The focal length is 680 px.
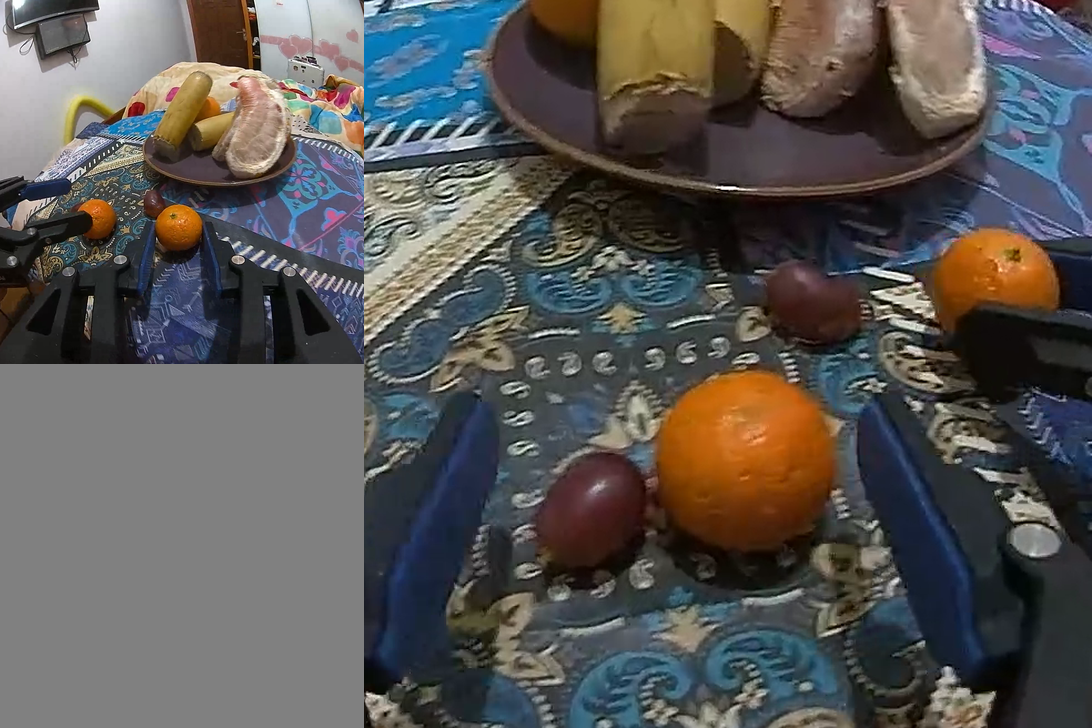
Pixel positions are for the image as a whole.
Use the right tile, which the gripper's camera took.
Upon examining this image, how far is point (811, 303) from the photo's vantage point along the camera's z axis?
0.564 ft

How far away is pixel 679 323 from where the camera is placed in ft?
0.584

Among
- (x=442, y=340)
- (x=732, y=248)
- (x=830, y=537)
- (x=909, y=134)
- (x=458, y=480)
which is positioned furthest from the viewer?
(x=909, y=134)

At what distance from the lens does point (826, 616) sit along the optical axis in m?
0.132

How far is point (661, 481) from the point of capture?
0.130 metres

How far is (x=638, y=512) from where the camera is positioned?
0.133 m

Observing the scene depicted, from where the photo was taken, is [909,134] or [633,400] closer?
[633,400]

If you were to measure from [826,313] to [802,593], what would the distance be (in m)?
0.071

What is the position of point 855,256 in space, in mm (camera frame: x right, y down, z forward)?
(38, -31, 199)

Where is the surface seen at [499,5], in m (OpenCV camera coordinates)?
(-0.109, -0.168, 0.280)

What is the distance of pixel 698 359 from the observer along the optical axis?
0.172 meters

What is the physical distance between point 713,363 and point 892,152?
0.333ft

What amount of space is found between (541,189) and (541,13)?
8.2cm

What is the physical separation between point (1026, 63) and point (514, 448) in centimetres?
29.8

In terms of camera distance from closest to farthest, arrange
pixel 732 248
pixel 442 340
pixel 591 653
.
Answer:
pixel 591 653
pixel 442 340
pixel 732 248

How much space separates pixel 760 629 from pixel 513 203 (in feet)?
0.473

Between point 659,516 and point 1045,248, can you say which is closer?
point 659,516

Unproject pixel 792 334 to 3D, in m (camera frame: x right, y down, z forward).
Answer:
(0.016, -0.008, 0.177)

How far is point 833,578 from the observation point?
0.138 metres

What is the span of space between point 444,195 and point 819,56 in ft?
0.443

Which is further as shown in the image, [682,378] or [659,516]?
[682,378]

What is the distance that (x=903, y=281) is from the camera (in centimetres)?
19.4

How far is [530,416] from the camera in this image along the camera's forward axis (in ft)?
0.512
